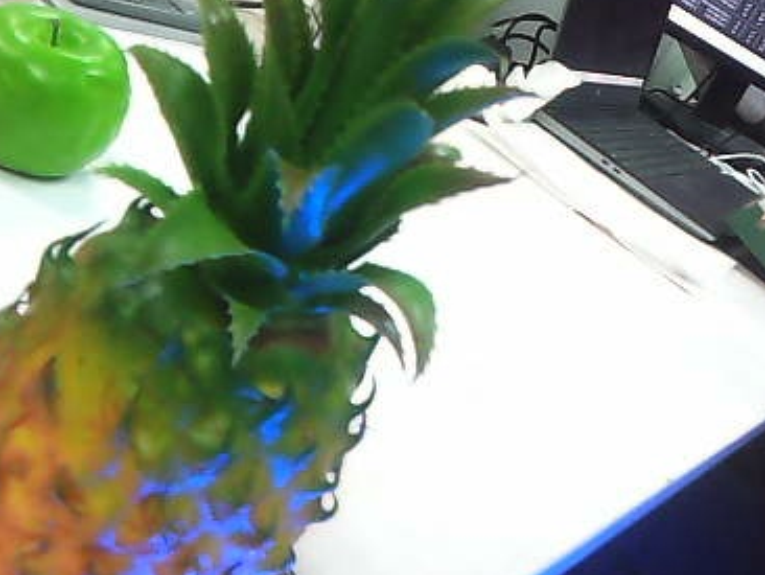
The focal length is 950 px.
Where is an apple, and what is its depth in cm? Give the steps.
Location: (36, 74)
Opposite edges: (18, 172), (58, 12)
Size in the image = √((58 − 18)² + (172 − 12)²) = 165 px
Real size ≈ 8.0 cm
Depth = focal length × real size ÷ size in the image = 950 × 8.0 ÷ 165 = 46.1 cm
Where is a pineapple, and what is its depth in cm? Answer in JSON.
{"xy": [161, 415], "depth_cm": 21.3}
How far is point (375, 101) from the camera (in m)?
0.20
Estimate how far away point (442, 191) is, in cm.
21.1
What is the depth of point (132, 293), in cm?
21.7
